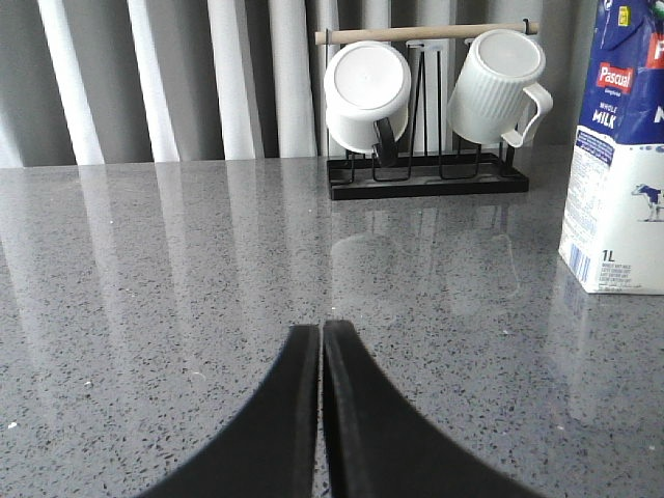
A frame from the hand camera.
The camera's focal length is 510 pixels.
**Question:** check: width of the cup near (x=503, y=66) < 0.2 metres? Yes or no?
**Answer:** yes

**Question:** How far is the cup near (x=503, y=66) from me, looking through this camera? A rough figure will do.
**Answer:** roughly 20 inches

